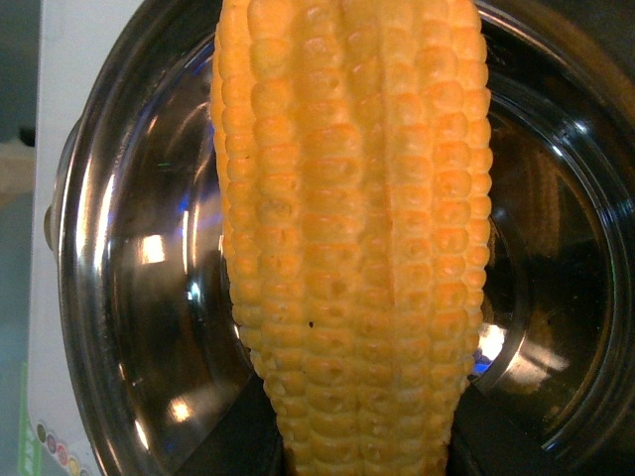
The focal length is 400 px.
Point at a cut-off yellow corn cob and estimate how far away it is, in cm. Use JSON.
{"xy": [351, 103], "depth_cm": 5.8}
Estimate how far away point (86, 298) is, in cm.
16.7
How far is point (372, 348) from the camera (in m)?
0.060
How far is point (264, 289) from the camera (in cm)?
6.3
